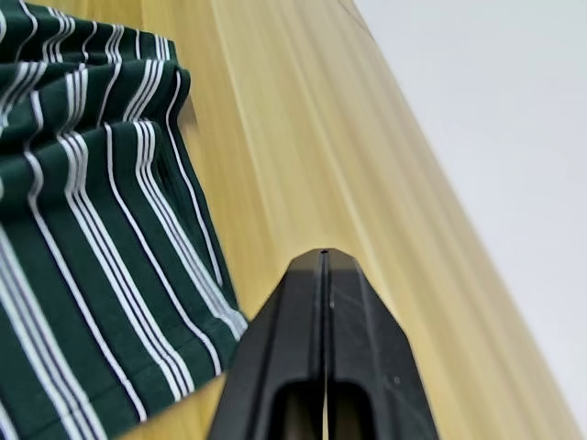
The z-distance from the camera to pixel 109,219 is 166 mm.
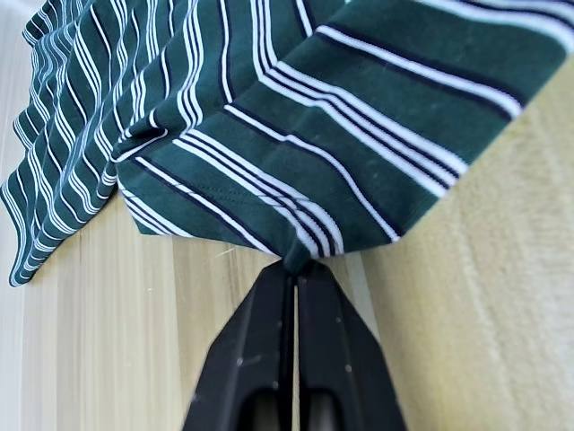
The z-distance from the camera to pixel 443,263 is 81 mm.
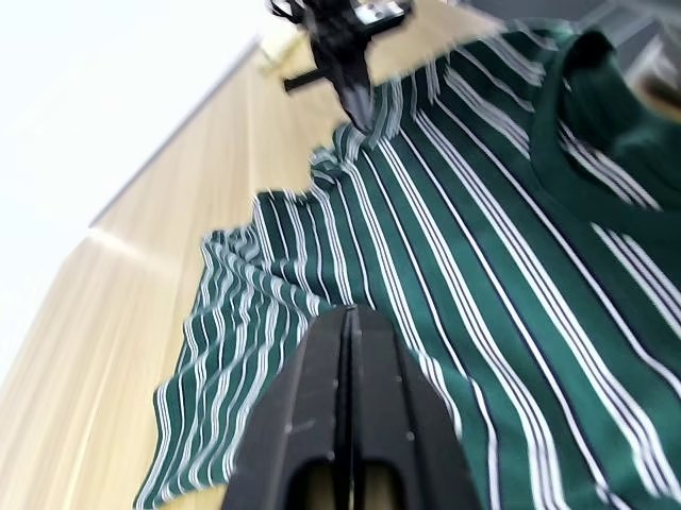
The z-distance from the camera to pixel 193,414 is 279 mm.
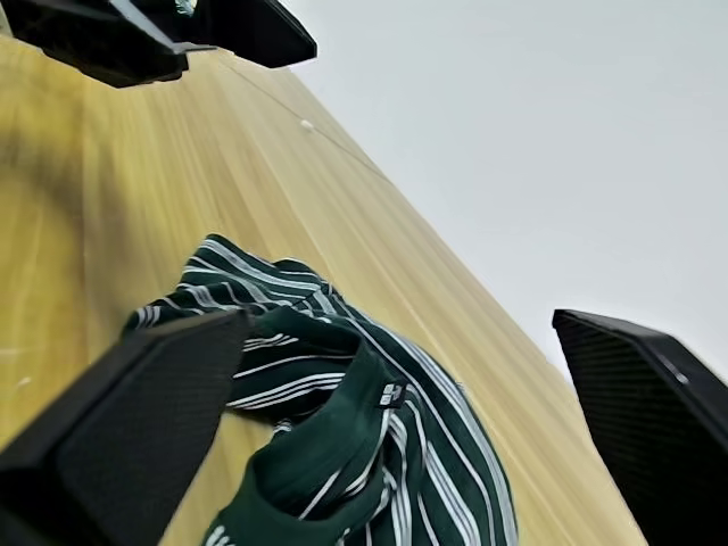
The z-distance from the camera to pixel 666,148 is 481 mm.
